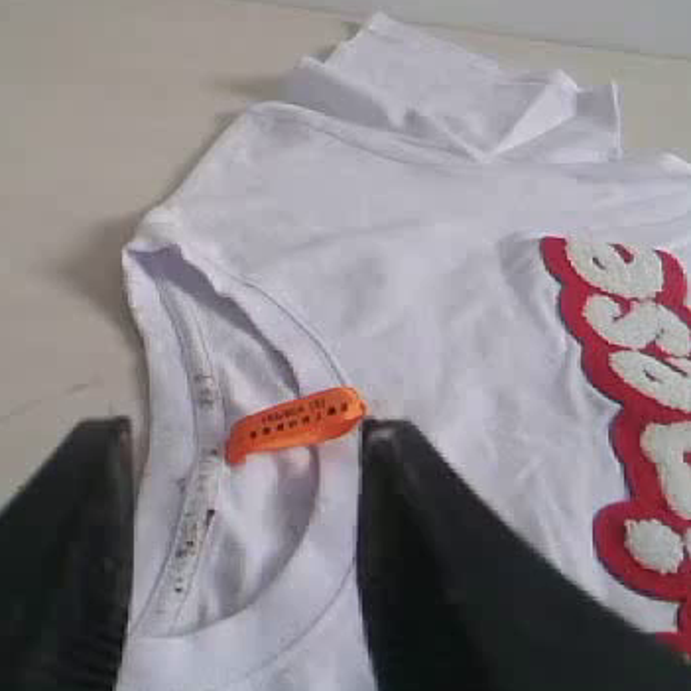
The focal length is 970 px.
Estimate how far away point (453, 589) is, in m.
0.088
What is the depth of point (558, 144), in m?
0.563
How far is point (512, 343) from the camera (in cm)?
41.0
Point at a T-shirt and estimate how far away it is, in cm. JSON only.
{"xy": [628, 343], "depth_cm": 41.5}
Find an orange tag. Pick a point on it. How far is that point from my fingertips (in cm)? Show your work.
Where the fingertips would meet: pixel (256, 488), depth ≈ 12.0 cm
Orange tag: pixel (321, 416), depth ≈ 33.7 cm
Forward = object depth − fingertip depth = 33.7 − 12.0 = 21.7 cm
Right of the fingertips ≈ 2.6 cm
Down from the fingertips ≈ 3.3 cm
Straight-line distance = √(forward² + right² + down²) = √(21.7² + 2.6² + 3.3²) = 22.1 cm
